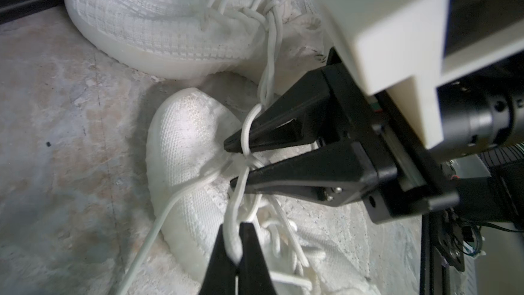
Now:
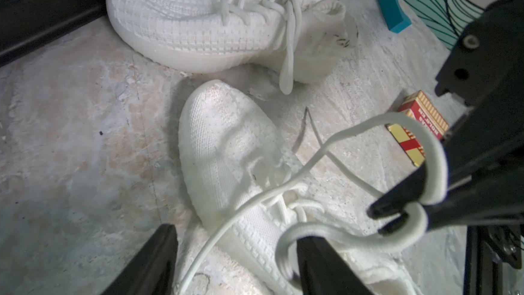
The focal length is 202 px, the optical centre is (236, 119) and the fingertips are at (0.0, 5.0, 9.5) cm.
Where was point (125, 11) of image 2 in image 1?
[87, 3]
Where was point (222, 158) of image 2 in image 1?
[196, 175]
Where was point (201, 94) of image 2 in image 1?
[176, 103]
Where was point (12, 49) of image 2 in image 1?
out of view
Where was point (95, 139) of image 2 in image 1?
[40, 151]
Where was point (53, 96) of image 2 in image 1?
out of view
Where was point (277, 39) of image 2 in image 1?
[257, 49]
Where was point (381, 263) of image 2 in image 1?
[351, 284]
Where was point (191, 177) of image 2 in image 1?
[159, 196]
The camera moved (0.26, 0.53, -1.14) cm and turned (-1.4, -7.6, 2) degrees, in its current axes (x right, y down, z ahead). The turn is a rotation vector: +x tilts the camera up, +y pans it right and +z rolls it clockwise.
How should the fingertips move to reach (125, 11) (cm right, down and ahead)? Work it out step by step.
In image 1: (87, 3)
Lens distortion: small
Without the rotation = (87, 3) rotated by (1.4, 7.6, -2) degrees = (120, 11)
Disparity in x = 120 - 125 = -5 px, too small to triangulate
Depth by eye ≈ 15.8 cm
Right of the camera ≈ -8.7 cm
Down from the camera ≈ -7.9 cm
Offset = (right, down, depth) - fingertips = (-8.7, -7.9, 15.8) - (0.0, 5.0, 9.5) = (-8.7, -12.9, 6.3) cm
Between the fingers? no
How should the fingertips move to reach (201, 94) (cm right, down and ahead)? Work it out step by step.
In image 1: (176, 103)
Lens distortion: small
Without the rotation = (176, 103) rotated by (1.4, 7.6, -2) degrees = (204, 100)
Disparity in y = 100 - 94 = 6 px, too small to triangulate
Depth by eye ≈ 15.8 cm
Right of the camera ≈ -2.7 cm
Down from the camera ≈ -1.8 cm
Offset = (right, down, depth) - fingertips = (-2.7, -1.8, 15.8) - (0.0, 5.0, 9.5) = (-2.7, -6.8, 6.3) cm
Between the fingers? no
